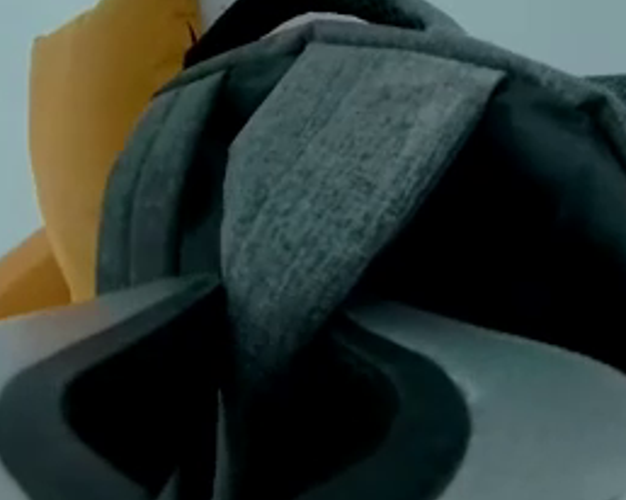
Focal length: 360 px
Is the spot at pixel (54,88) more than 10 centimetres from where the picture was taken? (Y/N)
Y
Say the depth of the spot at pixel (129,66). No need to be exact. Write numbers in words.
Twenty-five centimetres
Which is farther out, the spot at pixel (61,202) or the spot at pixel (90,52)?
The spot at pixel (61,202)
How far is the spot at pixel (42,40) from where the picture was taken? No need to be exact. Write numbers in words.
Thirty-seven centimetres
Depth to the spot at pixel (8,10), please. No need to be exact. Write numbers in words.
Forty-one centimetres
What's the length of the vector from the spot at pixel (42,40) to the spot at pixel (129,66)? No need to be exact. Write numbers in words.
Twenty-nine centimetres
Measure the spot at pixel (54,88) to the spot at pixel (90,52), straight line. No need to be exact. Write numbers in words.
Eleven centimetres
